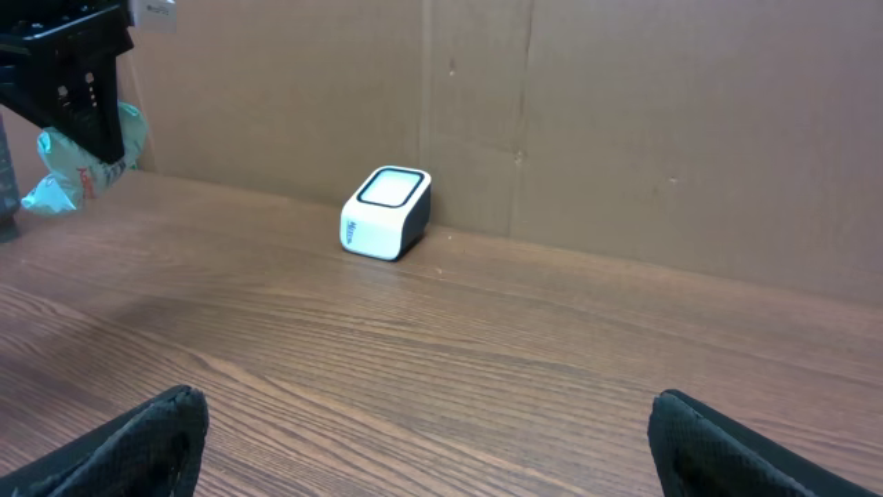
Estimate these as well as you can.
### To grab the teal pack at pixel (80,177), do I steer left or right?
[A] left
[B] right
[A] left

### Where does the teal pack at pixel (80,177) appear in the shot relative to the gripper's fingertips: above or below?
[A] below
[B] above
[B] above

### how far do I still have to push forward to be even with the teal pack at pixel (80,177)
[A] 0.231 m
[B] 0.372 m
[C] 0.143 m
[A] 0.231 m

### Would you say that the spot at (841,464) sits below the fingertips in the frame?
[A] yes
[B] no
[A] yes

